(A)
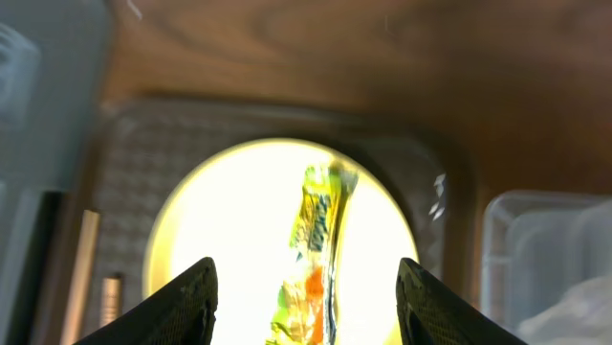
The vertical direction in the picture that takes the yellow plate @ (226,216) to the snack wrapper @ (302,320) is down.
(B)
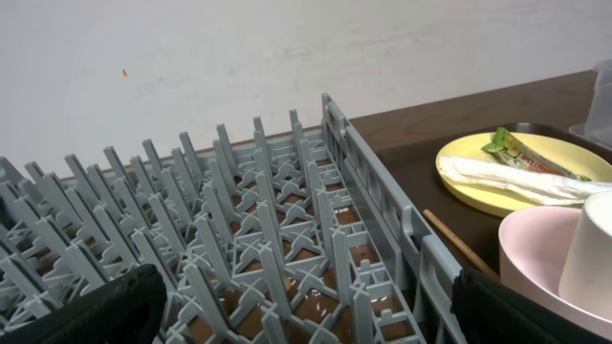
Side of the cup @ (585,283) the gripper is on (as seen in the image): left
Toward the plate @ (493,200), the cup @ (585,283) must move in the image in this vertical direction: up.
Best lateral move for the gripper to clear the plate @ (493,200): left.
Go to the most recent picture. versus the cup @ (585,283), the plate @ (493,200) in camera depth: farther
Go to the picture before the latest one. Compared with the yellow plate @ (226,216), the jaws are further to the right in the image.
